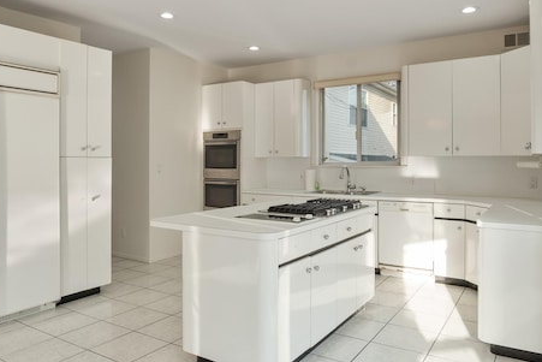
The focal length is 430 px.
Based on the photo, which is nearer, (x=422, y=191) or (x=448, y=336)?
(x=448, y=336)

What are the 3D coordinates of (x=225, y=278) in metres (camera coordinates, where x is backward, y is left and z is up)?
(-2.45, 0.26, -0.55)

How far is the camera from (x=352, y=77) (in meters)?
5.28

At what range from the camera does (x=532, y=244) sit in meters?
2.61

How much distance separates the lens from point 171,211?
5445 mm

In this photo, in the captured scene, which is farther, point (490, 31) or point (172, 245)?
point (172, 245)

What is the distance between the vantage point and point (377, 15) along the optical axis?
3.96 metres

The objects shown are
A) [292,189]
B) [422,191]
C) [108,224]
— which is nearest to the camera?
[108,224]

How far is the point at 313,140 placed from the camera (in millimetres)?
5620

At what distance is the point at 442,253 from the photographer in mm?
4334

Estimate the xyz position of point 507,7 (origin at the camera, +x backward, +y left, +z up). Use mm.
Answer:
(-3762, -2134, 1562)

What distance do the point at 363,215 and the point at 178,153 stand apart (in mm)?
2948

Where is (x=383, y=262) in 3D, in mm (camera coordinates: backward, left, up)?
(-4678, -1225, -881)

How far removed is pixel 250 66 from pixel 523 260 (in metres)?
4.52

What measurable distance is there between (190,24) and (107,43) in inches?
50.0

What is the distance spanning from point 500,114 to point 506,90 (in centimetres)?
23

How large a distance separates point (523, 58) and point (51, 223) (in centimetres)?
441

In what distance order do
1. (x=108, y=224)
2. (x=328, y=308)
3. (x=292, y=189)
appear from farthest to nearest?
1. (x=292, y=189)
2. (x=108, y=224)
3. (x=328, y=308)

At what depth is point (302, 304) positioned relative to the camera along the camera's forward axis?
8.47 feet

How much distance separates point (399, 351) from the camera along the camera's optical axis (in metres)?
2.88

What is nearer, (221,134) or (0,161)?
(0,161)

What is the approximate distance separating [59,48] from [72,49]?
0.13 m

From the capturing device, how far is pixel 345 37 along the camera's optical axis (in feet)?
15.4
